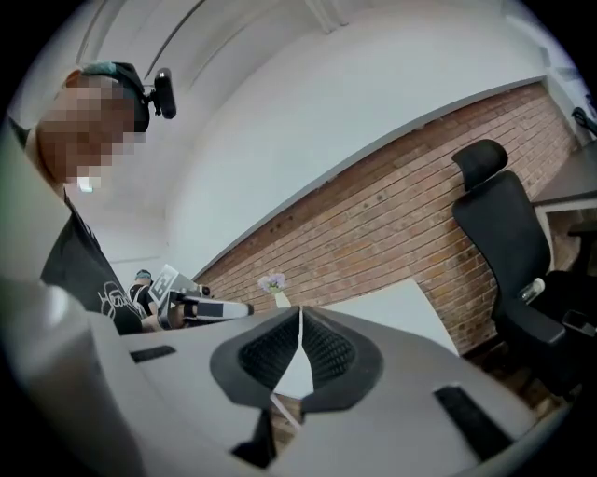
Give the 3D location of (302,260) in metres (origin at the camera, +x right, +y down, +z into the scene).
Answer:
(0.016, 0.151, 0.929)

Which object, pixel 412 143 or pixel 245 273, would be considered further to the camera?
pixel 245 273

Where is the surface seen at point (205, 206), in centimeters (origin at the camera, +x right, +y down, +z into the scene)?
(-97.5, -32.5, 128.1)

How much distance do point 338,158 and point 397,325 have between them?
758mm

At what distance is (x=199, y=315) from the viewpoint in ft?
0.513

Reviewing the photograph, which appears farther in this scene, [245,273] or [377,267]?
[245,273]

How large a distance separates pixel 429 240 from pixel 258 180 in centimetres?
108.0

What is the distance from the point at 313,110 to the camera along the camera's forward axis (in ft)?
2.276

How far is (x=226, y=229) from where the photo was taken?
43.67 inches

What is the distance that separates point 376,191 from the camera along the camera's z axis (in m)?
0.692

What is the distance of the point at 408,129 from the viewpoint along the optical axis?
0.519m

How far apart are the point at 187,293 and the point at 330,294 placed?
0.805 m

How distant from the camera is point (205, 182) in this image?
1284 mm

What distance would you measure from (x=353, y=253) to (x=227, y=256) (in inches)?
47.62

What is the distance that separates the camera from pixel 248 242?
118.2 cm

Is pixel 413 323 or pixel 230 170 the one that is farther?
pixel 230 170

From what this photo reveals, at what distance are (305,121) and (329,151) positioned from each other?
293mm

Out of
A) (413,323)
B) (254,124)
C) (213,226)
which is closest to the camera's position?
(413,323)

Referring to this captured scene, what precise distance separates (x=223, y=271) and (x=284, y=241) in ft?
2.961

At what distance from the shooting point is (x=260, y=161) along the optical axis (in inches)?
35.31

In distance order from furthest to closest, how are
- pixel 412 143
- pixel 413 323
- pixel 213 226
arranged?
1. pixel 213 226
2. pixel 412 143
3. pixel 413 323

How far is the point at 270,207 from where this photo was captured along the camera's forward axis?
0.862 metres

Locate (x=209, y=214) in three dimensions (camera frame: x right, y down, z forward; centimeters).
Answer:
(-89.8, -22.8, 124.7)
